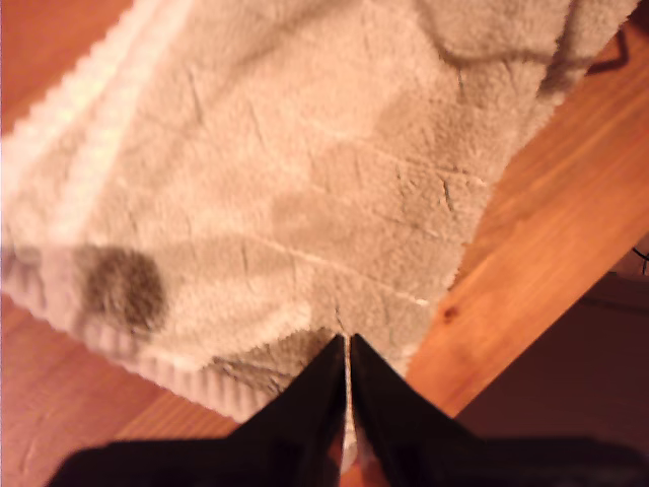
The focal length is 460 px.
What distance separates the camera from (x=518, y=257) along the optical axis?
0.181 metres

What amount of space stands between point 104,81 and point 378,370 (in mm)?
115

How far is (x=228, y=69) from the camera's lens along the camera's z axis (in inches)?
5.71

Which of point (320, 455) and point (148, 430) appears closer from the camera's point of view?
point (320, 455)

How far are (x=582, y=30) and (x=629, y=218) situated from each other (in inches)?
3.06

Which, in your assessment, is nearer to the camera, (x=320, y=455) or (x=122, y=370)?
(x=320, y=455)

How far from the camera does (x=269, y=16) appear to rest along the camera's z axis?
0.146 m

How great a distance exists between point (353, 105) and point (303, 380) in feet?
0.312

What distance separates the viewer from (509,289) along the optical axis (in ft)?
0.598

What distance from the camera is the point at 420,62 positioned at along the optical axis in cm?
15.6

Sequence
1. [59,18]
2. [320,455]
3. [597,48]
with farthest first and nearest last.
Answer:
[597,48] → [59,18] → [320,455]

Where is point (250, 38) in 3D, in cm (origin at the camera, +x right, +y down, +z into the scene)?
(-2.7, -6.8, 14.6)

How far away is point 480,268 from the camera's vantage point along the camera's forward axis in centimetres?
17.8

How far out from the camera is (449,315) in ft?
0.581

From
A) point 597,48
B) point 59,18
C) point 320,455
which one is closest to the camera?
point 320,455

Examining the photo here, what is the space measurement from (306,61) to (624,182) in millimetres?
137

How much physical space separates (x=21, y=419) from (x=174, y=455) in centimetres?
12.1

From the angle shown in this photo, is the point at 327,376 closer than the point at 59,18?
Yes

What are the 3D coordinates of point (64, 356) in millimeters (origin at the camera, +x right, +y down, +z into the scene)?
(-85, 33, 144)

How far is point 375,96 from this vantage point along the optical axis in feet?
0.509

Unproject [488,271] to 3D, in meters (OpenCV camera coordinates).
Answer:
(0.059, 0.007, 0.179)

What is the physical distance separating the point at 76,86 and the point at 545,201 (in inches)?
6.58

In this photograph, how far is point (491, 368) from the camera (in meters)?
0.185
